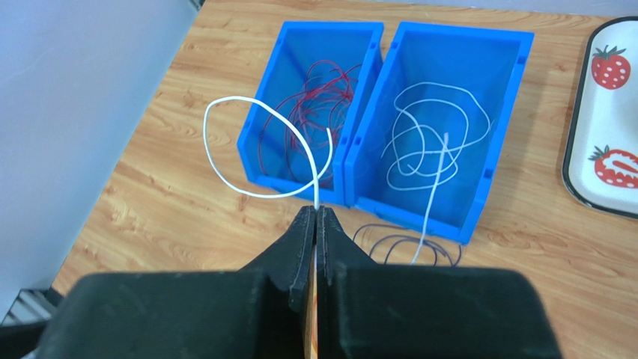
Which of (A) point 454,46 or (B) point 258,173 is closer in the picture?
(A) point 454,46

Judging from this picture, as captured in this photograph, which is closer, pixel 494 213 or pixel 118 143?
pixel 494 213

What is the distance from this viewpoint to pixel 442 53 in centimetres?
42.0

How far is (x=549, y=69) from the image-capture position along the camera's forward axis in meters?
0.44

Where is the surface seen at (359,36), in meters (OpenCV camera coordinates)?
(0.061, -0.193, 0.440)

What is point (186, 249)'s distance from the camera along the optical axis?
54.1cm

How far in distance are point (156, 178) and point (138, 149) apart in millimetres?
92

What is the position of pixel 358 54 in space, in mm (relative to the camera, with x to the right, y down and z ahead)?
(64, -182, 476)

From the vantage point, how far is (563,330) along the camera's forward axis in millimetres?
351

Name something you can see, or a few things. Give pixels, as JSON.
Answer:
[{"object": "white cable", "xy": [314, 191]}]

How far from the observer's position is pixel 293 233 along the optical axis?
0.11m

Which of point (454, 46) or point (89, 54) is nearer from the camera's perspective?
point (454, 46)

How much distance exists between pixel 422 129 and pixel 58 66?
2.093 feet

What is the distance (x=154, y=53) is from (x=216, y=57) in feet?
0.55

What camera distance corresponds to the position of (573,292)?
35.9 cm

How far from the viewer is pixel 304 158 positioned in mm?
521

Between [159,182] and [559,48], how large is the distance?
68.5 cm

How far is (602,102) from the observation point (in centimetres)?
40.5
